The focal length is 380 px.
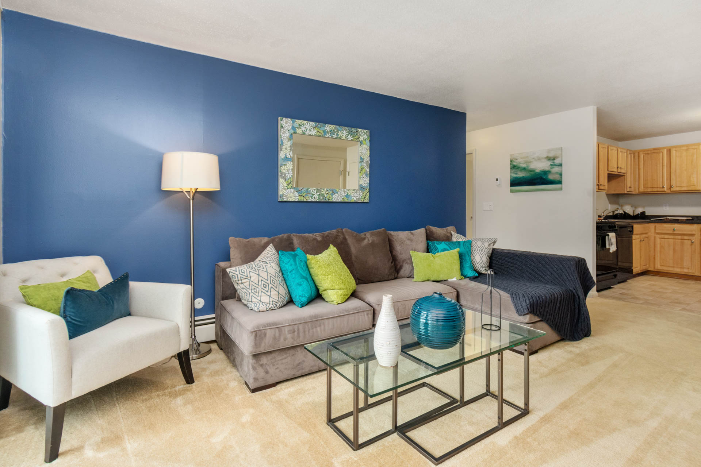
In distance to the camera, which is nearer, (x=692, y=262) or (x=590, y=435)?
(x=590, y=435)

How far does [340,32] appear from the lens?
260cm

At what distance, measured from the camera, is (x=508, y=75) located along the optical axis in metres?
3.39

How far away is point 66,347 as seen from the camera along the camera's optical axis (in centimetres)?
164

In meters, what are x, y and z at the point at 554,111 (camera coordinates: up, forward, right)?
(1.52, 4.67, 2.53)

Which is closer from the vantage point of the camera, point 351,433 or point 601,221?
point 351,433

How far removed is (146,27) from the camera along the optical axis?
2547mm

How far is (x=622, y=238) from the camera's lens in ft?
17.8

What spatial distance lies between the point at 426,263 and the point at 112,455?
2498 millimetres

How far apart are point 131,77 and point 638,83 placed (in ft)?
14.7

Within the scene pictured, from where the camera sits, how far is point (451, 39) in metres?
2.69

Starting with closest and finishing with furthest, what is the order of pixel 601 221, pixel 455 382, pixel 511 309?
pixel 455 382 → pixel 511 309 → pixel 601 221

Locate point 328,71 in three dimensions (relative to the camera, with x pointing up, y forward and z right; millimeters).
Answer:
(1436, 3330, -196)

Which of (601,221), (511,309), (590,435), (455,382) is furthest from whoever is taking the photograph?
(601,221)

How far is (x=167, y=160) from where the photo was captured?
8.64ft

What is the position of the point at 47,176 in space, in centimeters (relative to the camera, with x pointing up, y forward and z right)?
(38, 249, -200)

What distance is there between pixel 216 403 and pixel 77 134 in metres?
2.03

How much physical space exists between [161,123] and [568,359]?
3430mm

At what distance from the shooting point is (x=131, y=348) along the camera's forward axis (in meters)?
1.91

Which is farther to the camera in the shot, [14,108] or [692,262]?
[692,262]

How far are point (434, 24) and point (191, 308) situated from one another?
2.64m

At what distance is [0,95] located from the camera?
2.36 metres

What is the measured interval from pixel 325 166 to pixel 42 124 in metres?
2.10
